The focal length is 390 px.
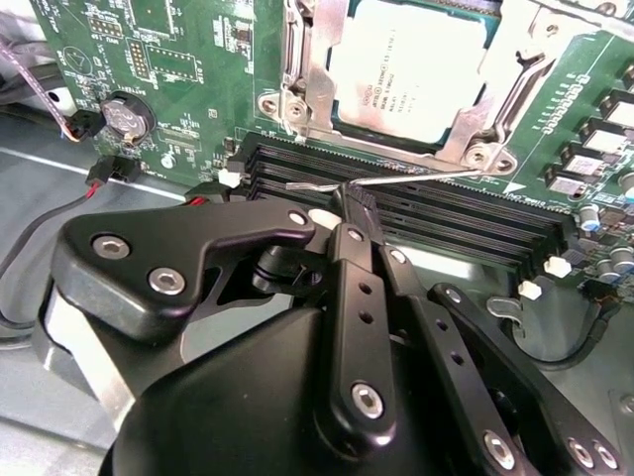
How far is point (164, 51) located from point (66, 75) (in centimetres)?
5.7

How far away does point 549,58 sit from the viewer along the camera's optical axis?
0.114 metres

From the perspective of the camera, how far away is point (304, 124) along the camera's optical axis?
0.499 feet

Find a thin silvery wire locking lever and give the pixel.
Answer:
(396, 179)

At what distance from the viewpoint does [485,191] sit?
16.3 centimetres

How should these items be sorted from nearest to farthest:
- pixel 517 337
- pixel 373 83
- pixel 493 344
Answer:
pixel 493 344 → pixel 373 83 → pixel 517 337

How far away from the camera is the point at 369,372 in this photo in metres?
0.071

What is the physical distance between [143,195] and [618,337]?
0.245m

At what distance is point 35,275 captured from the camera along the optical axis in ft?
0.565

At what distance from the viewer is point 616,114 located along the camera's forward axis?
118 mm

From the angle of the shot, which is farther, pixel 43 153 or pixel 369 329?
pixel 43 153

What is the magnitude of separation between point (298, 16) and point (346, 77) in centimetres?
2.4

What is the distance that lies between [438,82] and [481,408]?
0.316 ft

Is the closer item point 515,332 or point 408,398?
point 408,398

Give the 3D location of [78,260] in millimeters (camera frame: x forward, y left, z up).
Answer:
(68, 41, -4)

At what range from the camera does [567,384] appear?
6.64 inches

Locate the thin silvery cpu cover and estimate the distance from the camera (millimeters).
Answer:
(317, 59), 129 millimeters

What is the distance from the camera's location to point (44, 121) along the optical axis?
8.68 inches

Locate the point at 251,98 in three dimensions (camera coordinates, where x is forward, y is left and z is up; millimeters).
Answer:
(156, 26, 55)
